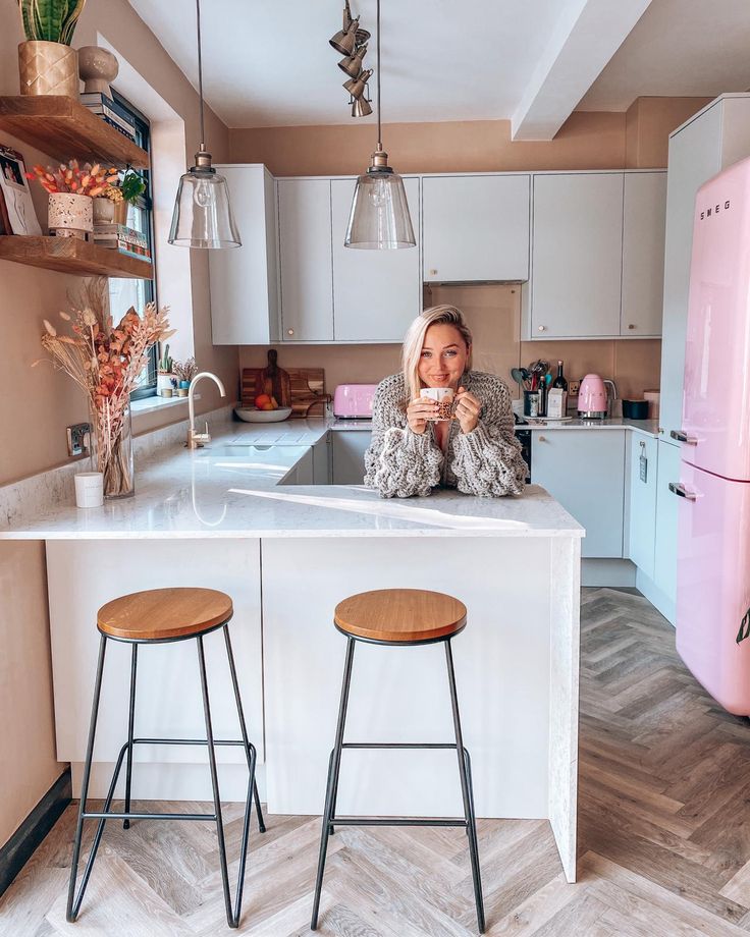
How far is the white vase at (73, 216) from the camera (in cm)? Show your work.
Endpoints: (67, 192), (67, 237)
Real size ≈ 11.6 cm
Apparent size = 237 - 192 = 45 px
Focal length ≈ 770 px
Depth = focal length × real size / apparent size = 770 × 11.6 / 45 = 198.5 cm
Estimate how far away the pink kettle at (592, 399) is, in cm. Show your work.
Endpoints: (592, 373), (592, 419)
Real size ≈ 26.4 cm
Apparent size = 419 - 373 = 46 px
Depth = focal length × real size / apparent size = 770 × 26.4 / 46 = 441.9 cm
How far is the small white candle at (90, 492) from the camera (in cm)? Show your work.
Endpoints: (89, 471), (89, 508)
Real size ≈ 10.3 cm
Apparent size = 508 - 471 = 37 px
Depth = focal length × real size / apparent size = 770 × 10.3 / 37 = 214.4 cm
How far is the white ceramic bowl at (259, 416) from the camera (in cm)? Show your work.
Endpoints: (234, 414), (291, 415)
Real size ≈ 32.9 cm
Apparent size = √((291 - 234)² + (415 - 414)²) = 57 px
Depth = focal length × real size / apparent size = 770 × 32.9 / 57 = 444.4 cm
